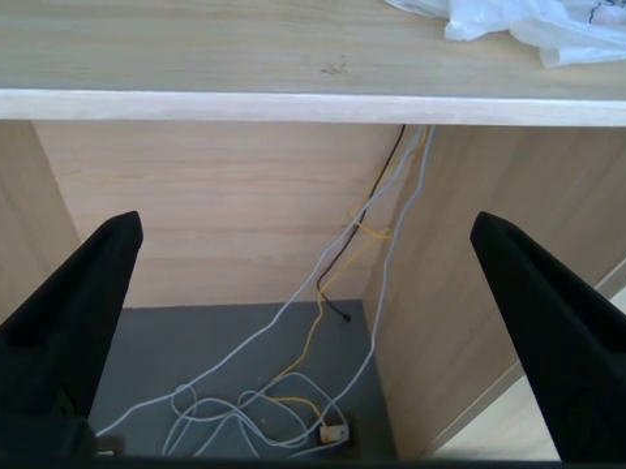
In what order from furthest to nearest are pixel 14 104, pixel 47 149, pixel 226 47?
pixel 47 149, pixel 226 47, pixel 14 104

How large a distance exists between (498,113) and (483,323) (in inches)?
19.51

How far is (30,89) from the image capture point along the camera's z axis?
0.700ft

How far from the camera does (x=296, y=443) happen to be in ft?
3.31

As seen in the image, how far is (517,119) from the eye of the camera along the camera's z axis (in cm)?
27.6

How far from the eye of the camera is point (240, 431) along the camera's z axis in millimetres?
1004

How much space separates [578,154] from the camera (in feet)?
1.68

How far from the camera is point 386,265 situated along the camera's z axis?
3.463ft

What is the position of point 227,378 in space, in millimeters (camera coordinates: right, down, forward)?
(-220, 370, 1066)

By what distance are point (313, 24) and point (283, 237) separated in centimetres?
75.7

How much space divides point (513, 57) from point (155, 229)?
83.6 centimetres

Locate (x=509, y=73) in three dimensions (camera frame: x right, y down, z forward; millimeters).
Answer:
(125, -103, 288)

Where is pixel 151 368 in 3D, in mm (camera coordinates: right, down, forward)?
(-413, 344, 1052)

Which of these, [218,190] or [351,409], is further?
[351,409]

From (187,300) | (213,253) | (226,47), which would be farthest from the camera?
(187,300)

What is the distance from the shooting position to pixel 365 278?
1.19 meters

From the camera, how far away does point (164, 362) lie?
106.7 cm

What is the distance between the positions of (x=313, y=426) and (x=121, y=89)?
0.98 m

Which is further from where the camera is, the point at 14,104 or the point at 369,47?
the point at 369,47

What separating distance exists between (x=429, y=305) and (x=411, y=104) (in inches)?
26.17

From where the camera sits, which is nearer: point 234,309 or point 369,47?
point 369,47

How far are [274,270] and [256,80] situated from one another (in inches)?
35.65

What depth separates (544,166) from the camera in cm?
56.1
